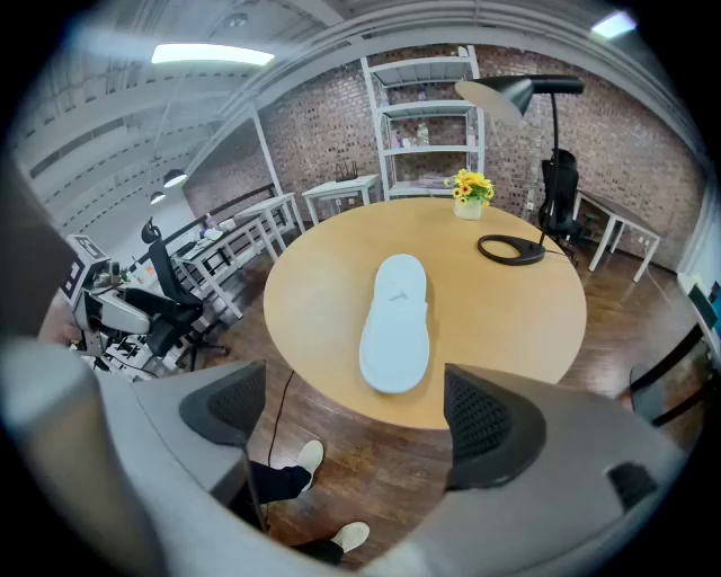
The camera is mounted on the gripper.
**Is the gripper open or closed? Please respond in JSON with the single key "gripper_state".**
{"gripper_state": "open"}

**20 centimetres: is the thing located at (397,321) wider than that?**
nope

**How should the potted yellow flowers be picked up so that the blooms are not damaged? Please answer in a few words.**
Grasp the pot gently, avoiding the blooms.

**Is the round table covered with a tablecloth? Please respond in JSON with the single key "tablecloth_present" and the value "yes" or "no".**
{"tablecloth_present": "no"}

